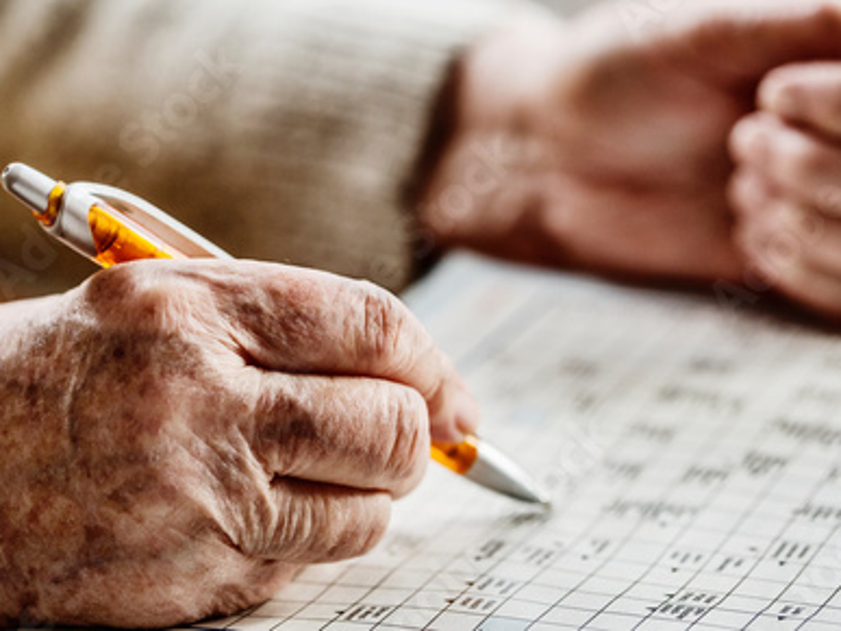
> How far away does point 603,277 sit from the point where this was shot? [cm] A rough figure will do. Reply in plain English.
From the viewpoint of this photo, point 603,277 is 56 cm away.
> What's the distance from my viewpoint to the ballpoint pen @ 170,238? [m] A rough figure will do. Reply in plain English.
In camera coordinates, the ballpoint pen @ 170,238 has a depth of 0.39 m.
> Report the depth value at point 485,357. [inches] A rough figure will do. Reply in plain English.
The distance from the camera to point 485,357 is 20 in.
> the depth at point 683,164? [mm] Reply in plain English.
Point 683,164 lies at roughly 560 mm from the camera.
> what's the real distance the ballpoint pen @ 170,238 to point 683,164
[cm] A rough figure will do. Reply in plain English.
The distance from the ballpoint pen @ 170,238 to point 683,164 is 22 cm.
